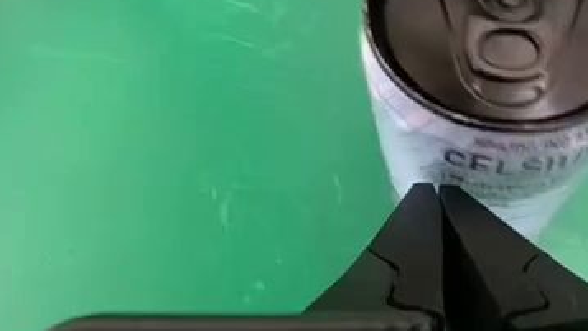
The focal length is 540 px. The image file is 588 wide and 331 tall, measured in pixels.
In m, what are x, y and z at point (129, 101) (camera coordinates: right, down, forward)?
(-0.084, -0.034, 0.293)

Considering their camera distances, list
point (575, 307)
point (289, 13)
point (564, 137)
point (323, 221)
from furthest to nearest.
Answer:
point (289, 13), point (323, 221), point (564, 137), point (575, 307)

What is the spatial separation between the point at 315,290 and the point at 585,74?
6.58 inches

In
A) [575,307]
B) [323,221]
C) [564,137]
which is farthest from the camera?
[323,221]

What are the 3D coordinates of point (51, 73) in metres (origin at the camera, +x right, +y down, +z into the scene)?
(-0.129, -0.051, 0.310)

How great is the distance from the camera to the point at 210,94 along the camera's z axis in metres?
0.283

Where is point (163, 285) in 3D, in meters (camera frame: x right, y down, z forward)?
(-0.055, 0.052, 0.252)

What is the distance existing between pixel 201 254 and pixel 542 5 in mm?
193

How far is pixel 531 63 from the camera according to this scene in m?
0.092

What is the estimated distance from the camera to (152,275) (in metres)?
0.255

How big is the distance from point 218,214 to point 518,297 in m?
0.206

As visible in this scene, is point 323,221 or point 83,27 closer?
point 323,221

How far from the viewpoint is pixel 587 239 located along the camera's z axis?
215mm

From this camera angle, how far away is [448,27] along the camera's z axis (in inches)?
3.92

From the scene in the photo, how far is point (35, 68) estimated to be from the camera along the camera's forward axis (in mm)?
314

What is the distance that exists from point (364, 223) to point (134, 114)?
0.133 m

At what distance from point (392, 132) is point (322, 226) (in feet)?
0.456

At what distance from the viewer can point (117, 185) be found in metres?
0.276

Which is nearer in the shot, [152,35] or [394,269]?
[394,269]

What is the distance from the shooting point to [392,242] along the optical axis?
0.077m

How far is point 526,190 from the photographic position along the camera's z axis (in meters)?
0.101

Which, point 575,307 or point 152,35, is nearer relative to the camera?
point 575,307
